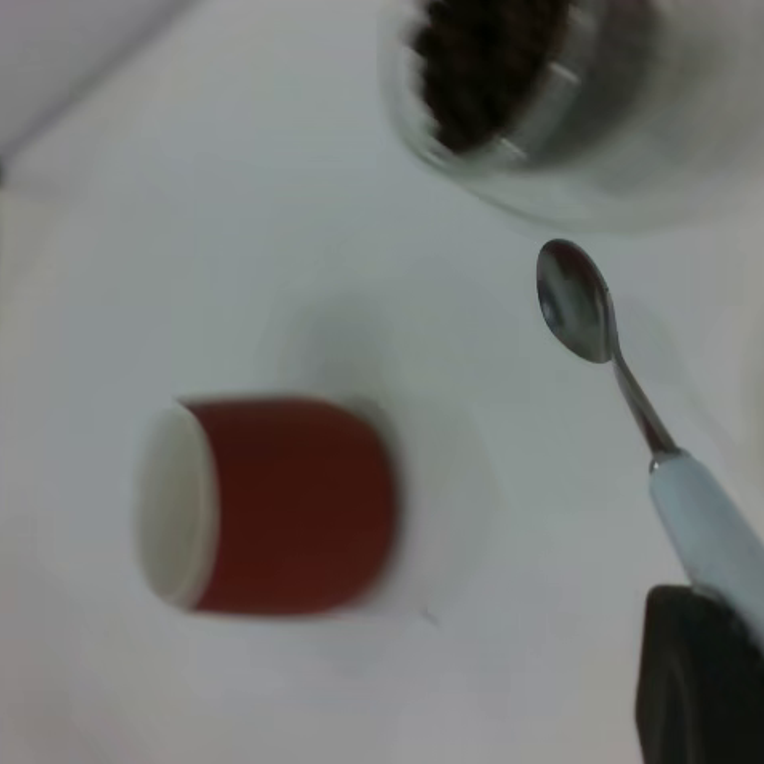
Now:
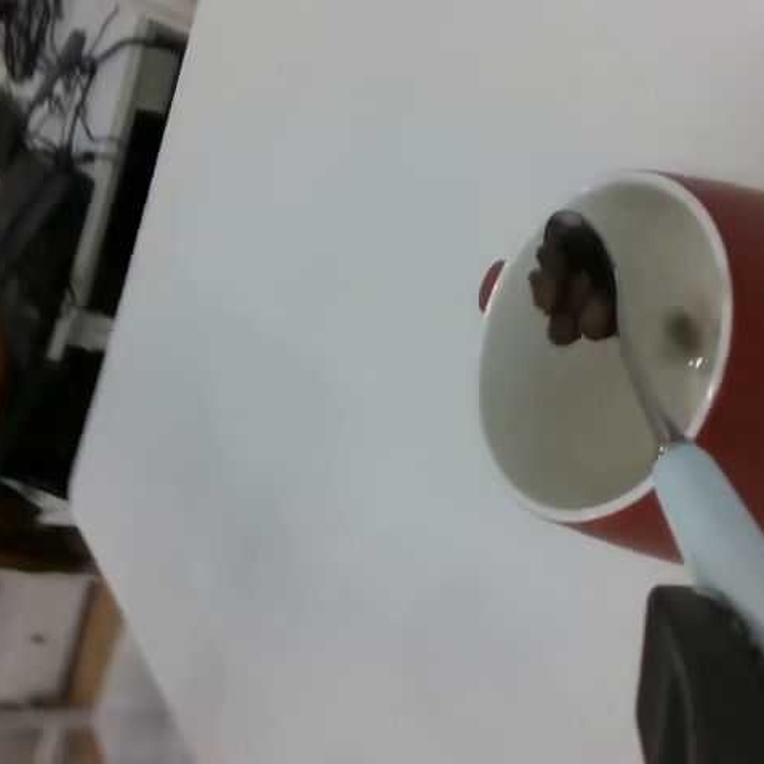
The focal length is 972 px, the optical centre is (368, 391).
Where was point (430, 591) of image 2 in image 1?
[211, 721]
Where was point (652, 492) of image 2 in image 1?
[201, 561]
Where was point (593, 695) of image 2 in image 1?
[303, 737]
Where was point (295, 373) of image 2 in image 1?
[105, 603]
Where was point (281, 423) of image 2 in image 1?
[103, 646]
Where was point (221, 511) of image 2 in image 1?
[78, 738]
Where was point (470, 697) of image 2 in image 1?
out of view
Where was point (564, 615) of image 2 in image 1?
[279, 692]
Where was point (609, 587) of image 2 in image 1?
[295, 659]
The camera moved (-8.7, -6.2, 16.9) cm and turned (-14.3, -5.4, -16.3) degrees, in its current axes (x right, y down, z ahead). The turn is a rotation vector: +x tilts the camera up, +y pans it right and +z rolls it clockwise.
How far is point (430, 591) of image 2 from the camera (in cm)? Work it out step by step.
Match in image 1: (211, 721)
Lens distortion: small
Corrected for the turn = (211, 721) rotated by (14.3, 5.4, 16.3) degrees = (260, 427)
Shift in x = 260 - 430 = -170 px
Pixels from centre = 260 - 368 = -108 px
Depth = (focal length * move right - pixels from centre * move ahead) / shift = (972 * (-8.7) - (-108) * 16.9) / (-170) = (-8456.4 - (-1825.2)) / (-170) = -6631.2 / (-170) = 39.0 cm
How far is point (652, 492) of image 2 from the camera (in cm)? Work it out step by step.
Match in image 1: (201, 561)
Lens distortion: small
Corrected for the turn = (201, 561) rotated by (14.3, 5.4, 16.3) degrees = (288, 279)
Shift in x = 288 - 652 = -364 px
Pixels from centre = 288 - 368 = -80 px
Depth = (focal length * move right - pixels from centre * move ahead) / shift = (972 * (-8.7) - (-80) * 16.9) / (-364) = (-8456.4 - (-1352)) / (-364) = -7104.4 / (-364) = 19.5 cm
